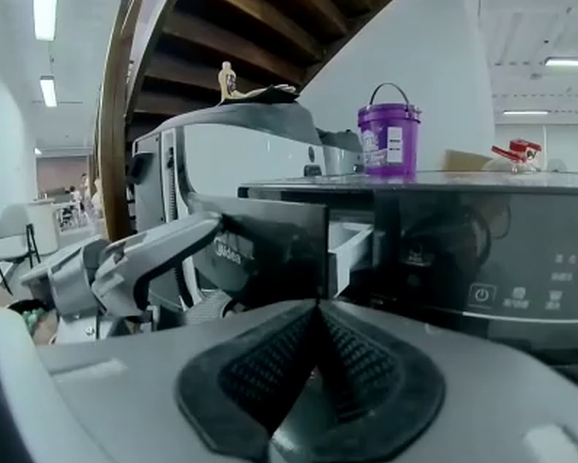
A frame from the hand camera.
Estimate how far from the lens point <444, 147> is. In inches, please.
47.1
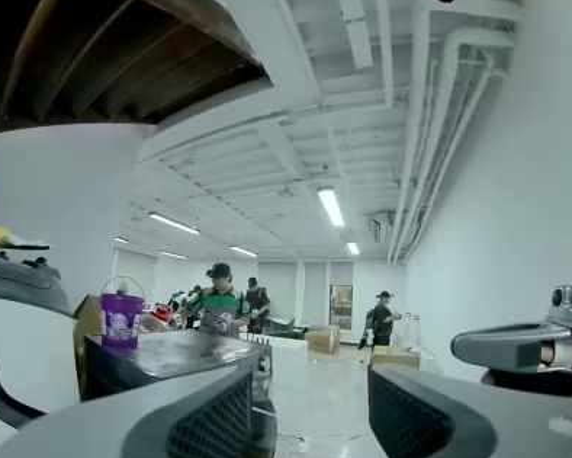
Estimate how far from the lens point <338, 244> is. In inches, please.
188.2
